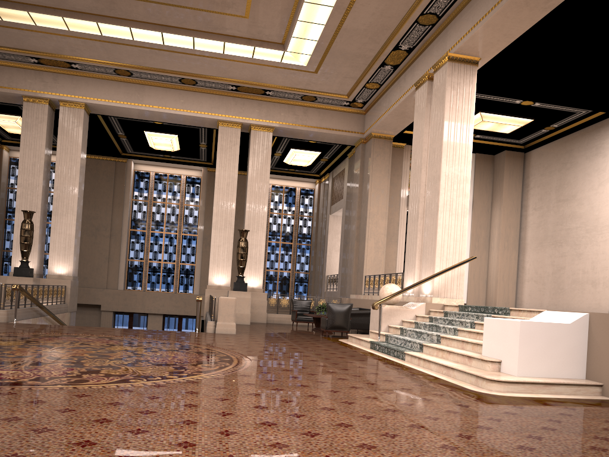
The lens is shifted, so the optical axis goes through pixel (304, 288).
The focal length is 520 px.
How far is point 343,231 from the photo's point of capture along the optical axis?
65.1ft

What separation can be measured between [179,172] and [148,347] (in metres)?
17.1

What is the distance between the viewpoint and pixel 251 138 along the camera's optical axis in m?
16.9

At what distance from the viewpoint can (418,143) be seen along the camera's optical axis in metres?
12.6

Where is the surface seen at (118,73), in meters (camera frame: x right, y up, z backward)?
(-5.57, 6.44, -15.70)

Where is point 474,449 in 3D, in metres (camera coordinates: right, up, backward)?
(1.12, -1.06, -3.46)

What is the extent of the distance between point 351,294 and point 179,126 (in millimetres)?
8258

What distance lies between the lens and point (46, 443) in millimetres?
2993

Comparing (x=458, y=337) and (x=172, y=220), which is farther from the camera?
(x=172, y=220)

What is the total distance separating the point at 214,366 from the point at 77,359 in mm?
1669

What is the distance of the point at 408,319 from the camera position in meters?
11.1

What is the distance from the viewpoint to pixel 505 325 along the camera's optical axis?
6.52 meters

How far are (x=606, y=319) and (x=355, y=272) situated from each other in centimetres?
1162

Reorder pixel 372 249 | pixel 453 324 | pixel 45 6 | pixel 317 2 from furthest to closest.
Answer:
pixel 372 249
pixel 45 6
pixel 317 2
pixel 453 324

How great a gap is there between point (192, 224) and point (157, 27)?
11.4m

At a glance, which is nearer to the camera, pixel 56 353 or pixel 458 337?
pixel 56 353

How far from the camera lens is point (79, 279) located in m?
22.2

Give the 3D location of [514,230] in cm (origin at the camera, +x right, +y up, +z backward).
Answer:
(717, 199, -1792)

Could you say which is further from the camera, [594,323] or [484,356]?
[484,356]

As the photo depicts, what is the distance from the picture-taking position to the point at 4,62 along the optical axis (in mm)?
15350

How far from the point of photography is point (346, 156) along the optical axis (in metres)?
20.0

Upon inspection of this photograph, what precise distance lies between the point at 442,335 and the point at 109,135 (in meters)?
15.9

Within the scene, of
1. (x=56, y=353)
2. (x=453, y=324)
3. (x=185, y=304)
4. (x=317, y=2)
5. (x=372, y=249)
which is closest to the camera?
(x=56, y=353)
